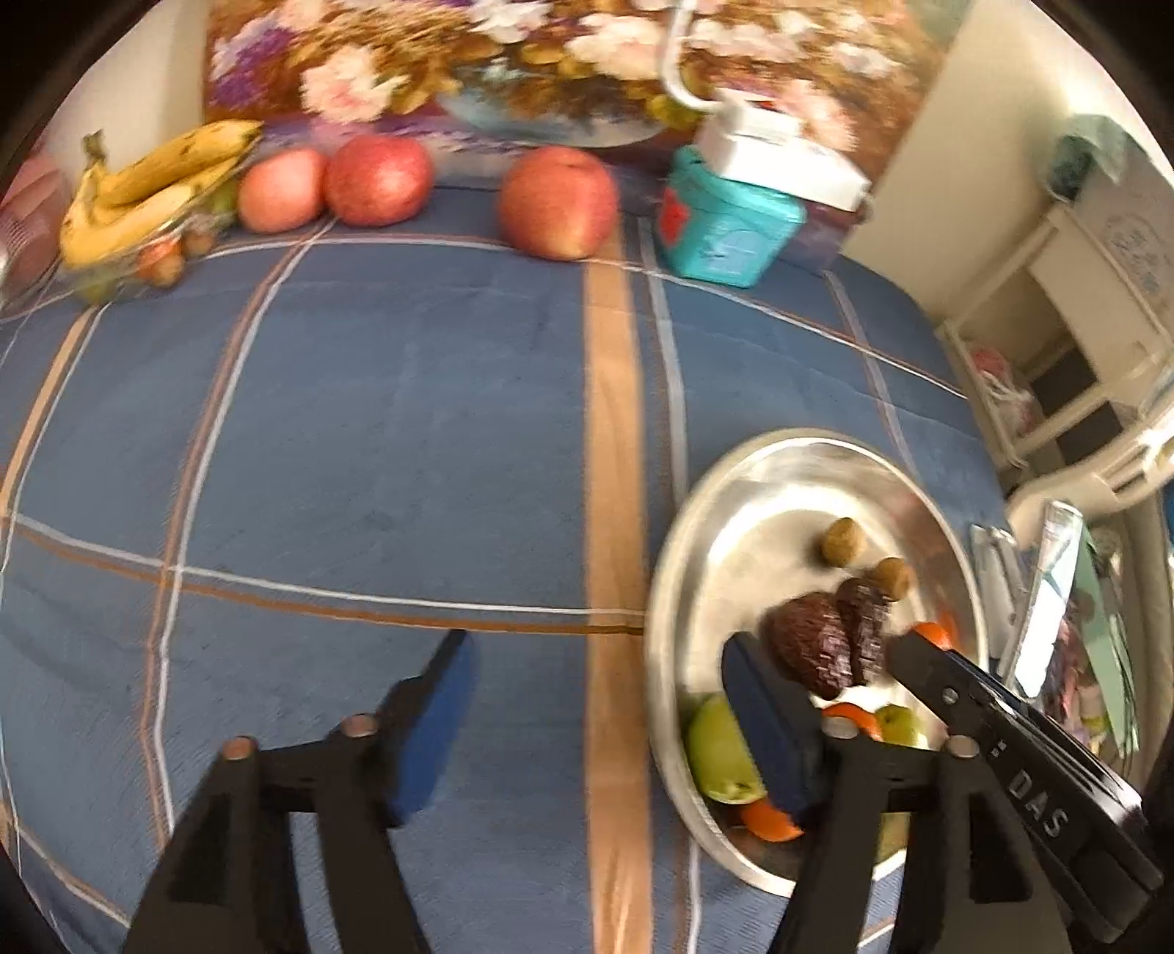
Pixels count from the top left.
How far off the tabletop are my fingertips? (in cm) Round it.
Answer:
I'd estimate 4 centimeters.
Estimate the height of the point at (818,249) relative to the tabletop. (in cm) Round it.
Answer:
It's 2 centimeters up.
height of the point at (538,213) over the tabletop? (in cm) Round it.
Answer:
Its height is 3 centimeters.
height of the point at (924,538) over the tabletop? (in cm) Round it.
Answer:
It's 2 centimeters up.
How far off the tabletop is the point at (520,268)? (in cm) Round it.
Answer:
Its height is 0 centimeters.
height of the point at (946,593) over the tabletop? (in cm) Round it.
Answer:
It's 2 centimeters up.
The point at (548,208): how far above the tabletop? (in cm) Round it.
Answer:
Its height is 4 centimeters.
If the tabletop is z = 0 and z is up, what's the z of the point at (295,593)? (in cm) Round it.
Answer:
It's 0 centimeters up.
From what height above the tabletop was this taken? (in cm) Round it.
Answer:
The camera is at 17 centimeters.
